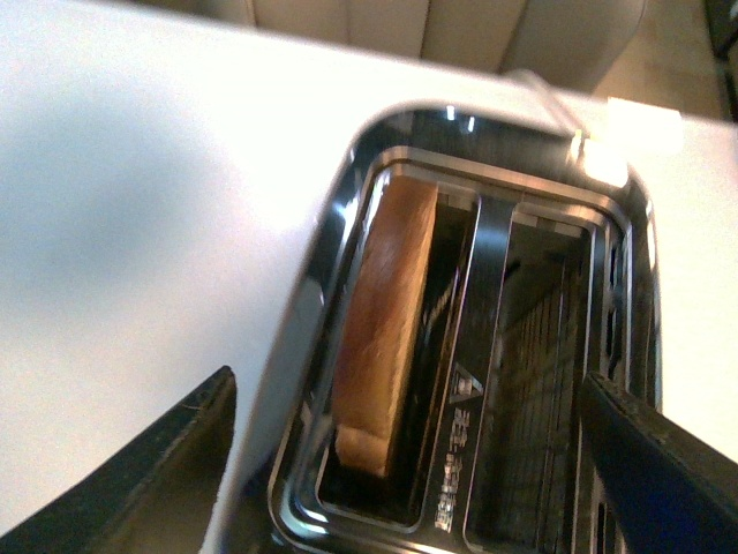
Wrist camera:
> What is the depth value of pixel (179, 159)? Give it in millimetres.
437mm
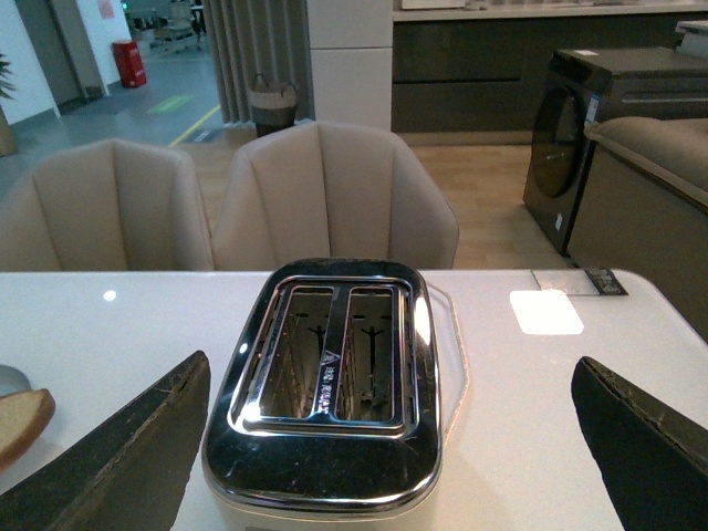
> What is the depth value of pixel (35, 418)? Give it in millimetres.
415mm
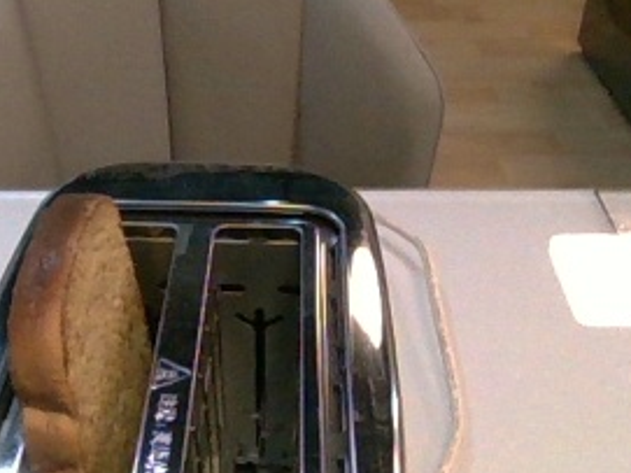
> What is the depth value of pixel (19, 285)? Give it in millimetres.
294mm
